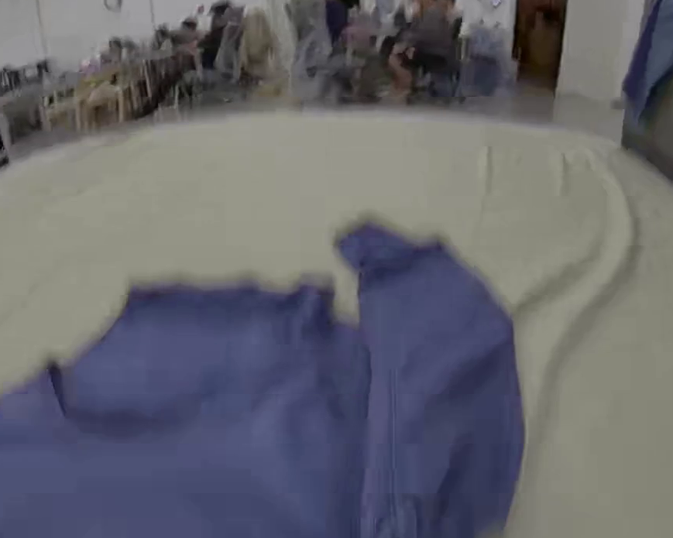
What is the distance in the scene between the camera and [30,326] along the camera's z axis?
0.417 metres

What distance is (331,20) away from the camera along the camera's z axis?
11.378ft

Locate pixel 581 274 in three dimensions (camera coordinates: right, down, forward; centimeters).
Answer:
(26.0, -0.6, 42.9)

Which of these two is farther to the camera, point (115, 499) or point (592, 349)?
point (592, 349)

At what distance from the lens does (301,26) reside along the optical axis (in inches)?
138.44

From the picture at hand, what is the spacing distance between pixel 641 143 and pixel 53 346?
122.0 cm

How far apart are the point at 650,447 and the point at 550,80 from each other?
7.381 m

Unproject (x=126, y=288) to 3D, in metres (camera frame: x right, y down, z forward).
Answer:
(-0.230, 0.011, 0.457)

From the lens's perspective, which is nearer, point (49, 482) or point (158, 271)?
point (49, 482)

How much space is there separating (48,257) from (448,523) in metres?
0.628

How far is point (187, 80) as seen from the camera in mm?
4628

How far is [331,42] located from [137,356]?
3.797 meters

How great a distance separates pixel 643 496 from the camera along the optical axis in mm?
201

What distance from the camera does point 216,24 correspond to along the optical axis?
4283 millimetres

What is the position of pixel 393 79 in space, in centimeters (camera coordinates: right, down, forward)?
(49.7, -185.8, 407.6)

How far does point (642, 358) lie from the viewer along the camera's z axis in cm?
31.2

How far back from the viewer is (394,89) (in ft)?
13.512

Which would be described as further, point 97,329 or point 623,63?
point 623,63

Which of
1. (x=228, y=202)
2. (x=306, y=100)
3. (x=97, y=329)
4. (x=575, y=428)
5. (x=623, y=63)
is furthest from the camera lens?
(x=623, y=63)

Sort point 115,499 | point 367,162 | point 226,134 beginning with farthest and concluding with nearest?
point 226,134, point 367,162, point 115,499

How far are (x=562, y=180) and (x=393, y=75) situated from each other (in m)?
3.755

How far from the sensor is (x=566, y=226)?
53.9 centimetres

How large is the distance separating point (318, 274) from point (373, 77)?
406.3cm
